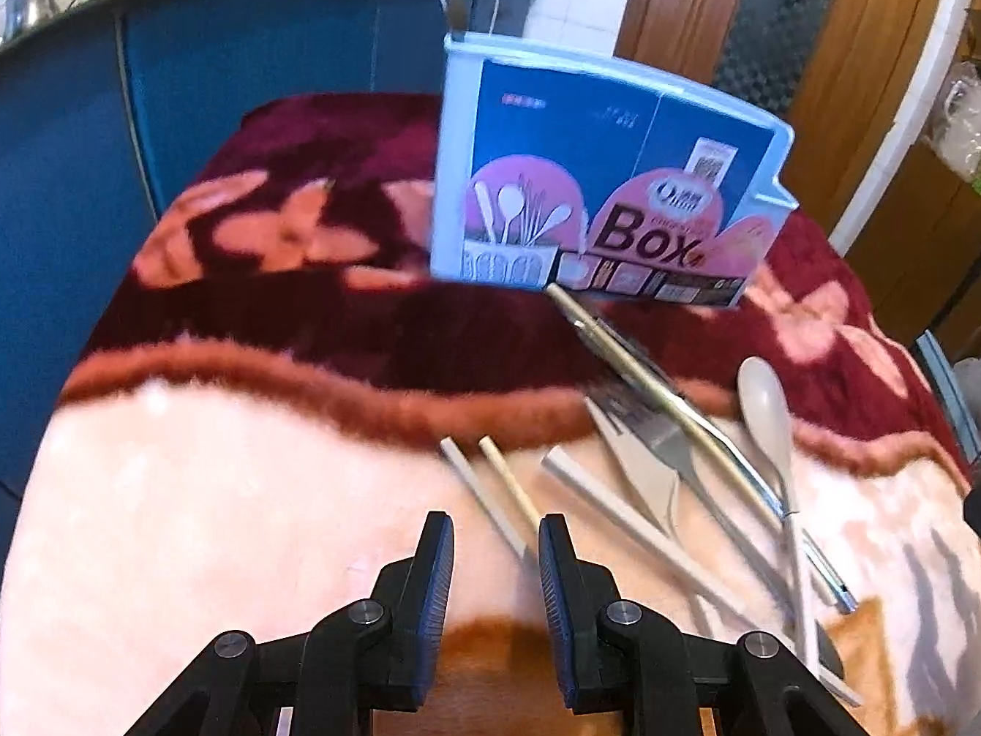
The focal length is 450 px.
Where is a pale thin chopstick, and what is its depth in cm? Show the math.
Pixel: (450, 448)
Edge pixels: (443, 439), (523, 555)
Apparent span = sqrt((523 - 443)^2 + (555 - 439)^2) = 141 px
True span ≈ 4.8 cm
Distance = focal length * true span / apparent span = 450 * 4.8 / 141 = 15.3 cm
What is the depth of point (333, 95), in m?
0.370
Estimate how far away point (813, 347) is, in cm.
23.1
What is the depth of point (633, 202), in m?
0.171
